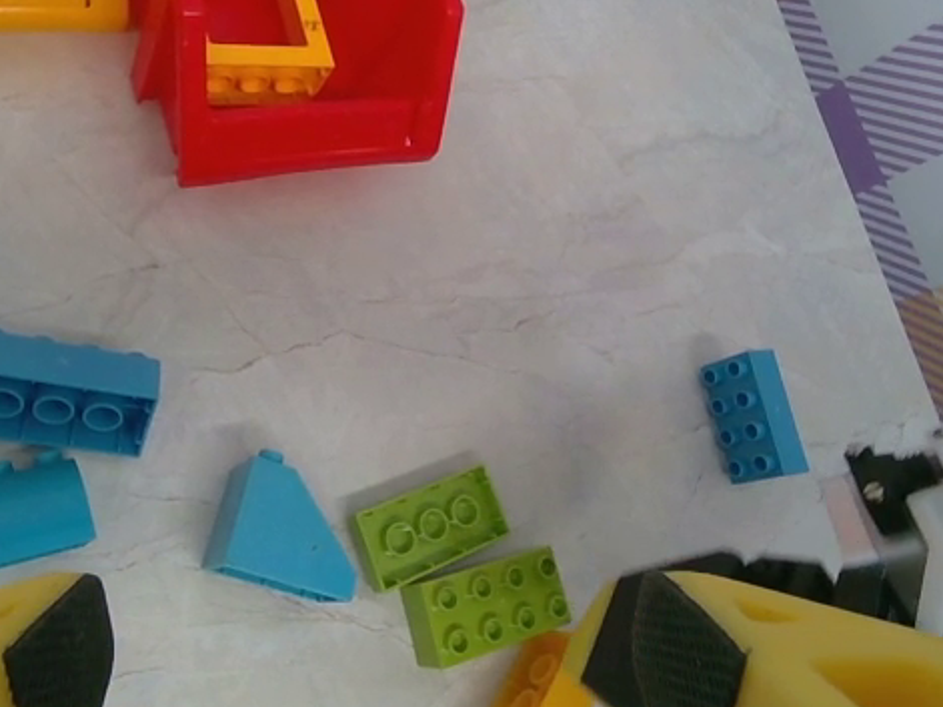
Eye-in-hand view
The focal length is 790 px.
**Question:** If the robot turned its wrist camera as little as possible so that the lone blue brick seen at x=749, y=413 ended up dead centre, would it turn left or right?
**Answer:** right

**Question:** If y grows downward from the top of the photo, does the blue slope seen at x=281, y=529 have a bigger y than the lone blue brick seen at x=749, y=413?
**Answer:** yes

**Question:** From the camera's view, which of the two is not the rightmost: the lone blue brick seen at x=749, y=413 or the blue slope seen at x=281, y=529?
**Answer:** the blue slope

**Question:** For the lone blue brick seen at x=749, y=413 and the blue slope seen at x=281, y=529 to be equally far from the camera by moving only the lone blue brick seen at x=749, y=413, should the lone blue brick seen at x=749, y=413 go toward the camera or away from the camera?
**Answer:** toward the camera

